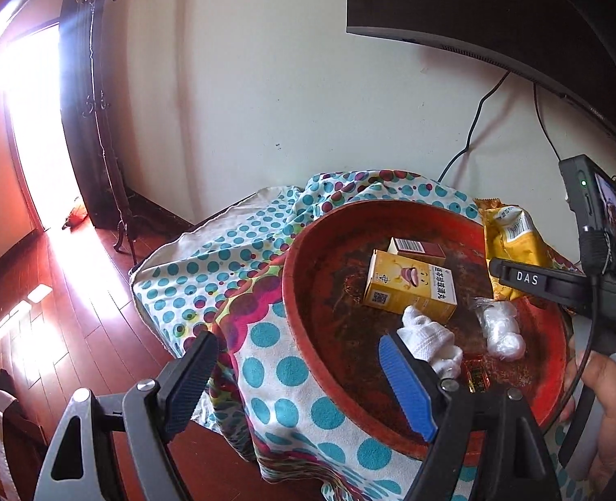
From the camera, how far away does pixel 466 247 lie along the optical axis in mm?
321

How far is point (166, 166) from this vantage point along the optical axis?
112.9 centimetres

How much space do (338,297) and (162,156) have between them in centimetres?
130.7

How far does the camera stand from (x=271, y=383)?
16.7 centimetres

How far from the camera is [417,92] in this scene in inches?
16.08

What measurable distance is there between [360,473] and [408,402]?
0.106m

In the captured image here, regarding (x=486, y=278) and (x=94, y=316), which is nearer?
(x=486, y=278)

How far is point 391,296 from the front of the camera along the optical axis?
0.211 metres

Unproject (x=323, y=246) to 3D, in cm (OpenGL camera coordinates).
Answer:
(1.8, 0.5, -28.4)

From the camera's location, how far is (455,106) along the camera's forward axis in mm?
377

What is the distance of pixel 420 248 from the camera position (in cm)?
25.6

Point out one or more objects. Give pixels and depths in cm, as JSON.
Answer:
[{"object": "polka-dot cloth", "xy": [220, 260], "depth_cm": 47.9}, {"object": "rolled white sock", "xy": [428, 341], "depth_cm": 15.6}]

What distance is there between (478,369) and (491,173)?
42.9 centimetres

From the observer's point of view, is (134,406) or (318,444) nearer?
(134,406)

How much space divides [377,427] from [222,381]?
0.204 m

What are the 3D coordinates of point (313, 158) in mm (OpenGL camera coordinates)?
(16, 248, -641)

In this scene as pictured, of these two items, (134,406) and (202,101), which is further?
(202,101)

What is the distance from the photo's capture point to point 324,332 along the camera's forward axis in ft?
0.664
